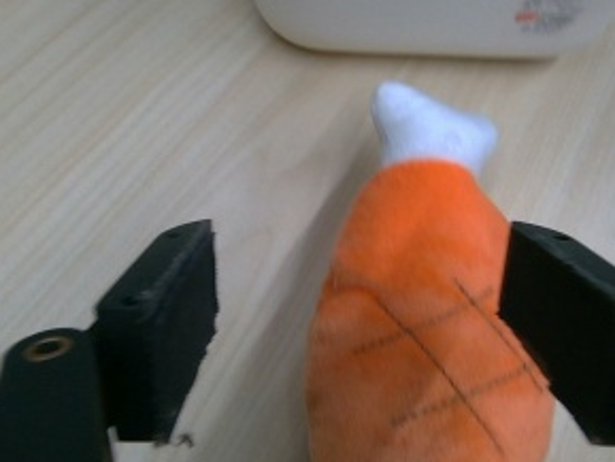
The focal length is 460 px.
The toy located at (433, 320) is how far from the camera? 123 millimeters
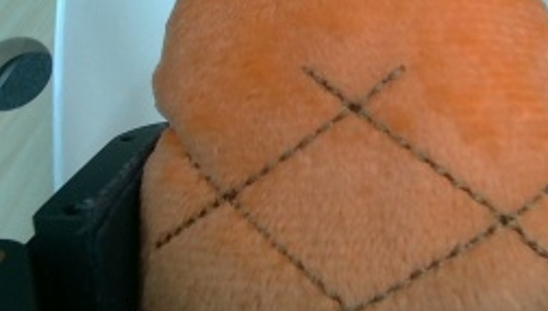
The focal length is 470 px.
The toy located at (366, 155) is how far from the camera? 61 millimeters
